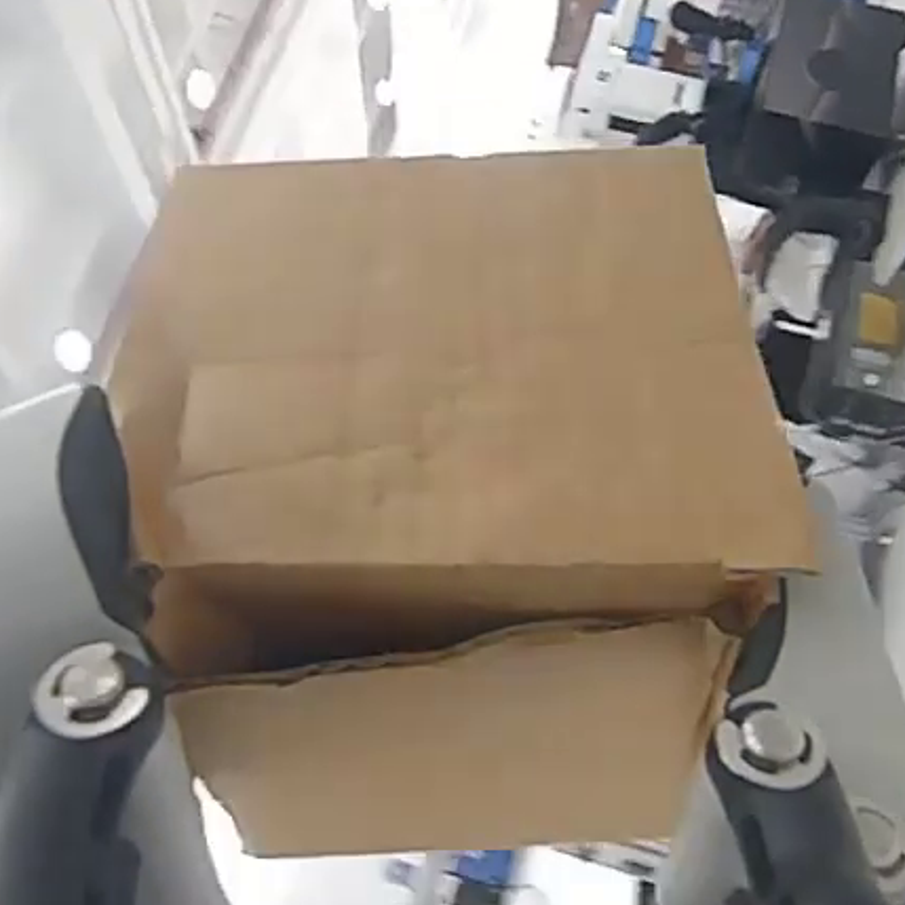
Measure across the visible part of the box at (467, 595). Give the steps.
Actual size ≈ 9.7 cm
Endpoints: (448, 158), (479, 849)
Size in the image = √((479 - 448)² + (849 - 158)²) = 692 px
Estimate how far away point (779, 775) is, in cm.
8.4
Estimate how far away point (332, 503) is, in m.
0.111
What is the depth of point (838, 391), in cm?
306.9
